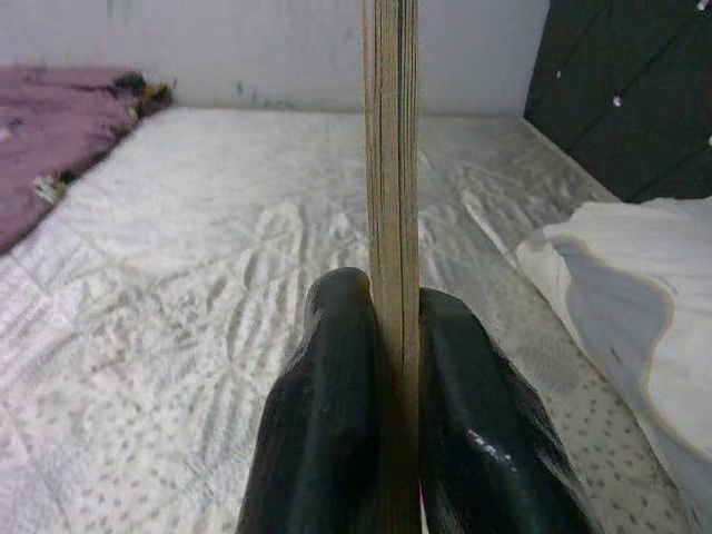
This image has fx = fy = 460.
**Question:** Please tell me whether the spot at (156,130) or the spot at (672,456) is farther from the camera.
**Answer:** spot at (156,130)

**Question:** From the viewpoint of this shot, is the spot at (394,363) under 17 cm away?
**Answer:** yes

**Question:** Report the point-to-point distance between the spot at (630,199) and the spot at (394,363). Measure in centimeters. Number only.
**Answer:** 98.8

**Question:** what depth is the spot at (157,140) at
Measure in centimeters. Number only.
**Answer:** 109.5

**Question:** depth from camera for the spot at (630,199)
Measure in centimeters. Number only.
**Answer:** 89.7

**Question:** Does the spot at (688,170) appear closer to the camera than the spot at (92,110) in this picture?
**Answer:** yes

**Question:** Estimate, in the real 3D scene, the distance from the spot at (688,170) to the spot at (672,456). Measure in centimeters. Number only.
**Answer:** 56.6

